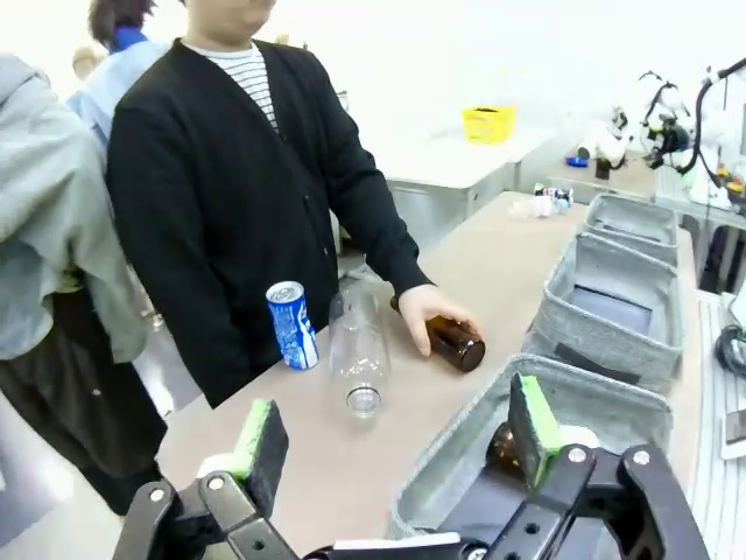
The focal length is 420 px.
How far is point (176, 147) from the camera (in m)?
0.49
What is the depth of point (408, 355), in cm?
63.2
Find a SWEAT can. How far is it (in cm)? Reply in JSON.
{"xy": [294, 333], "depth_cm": 58.3}
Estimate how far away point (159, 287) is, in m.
0.54
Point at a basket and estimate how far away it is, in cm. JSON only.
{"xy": [487, 123], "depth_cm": 209.3}
